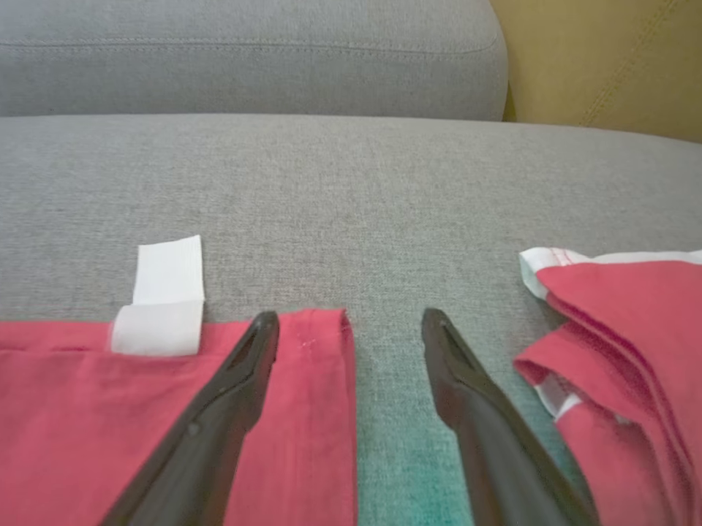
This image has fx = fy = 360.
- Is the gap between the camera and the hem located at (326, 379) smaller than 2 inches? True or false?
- False.
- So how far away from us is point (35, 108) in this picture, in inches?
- Relative to the camera, point (35, 108) sits at a depth of 13.3 inches.
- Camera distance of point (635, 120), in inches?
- Measured from the camera, point (635, 120) is 13.8 inches away.
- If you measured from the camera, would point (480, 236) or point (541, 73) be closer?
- Comparing point (480, 236) with point (541, 73), the nearer to the camera is point (480, 236).
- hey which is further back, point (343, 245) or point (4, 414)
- Comparing point (4, 414) and point (343, 245), the more distant object is point (343, 245).
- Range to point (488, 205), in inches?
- The scene depth at point (488, 205) is 7.3 inches.
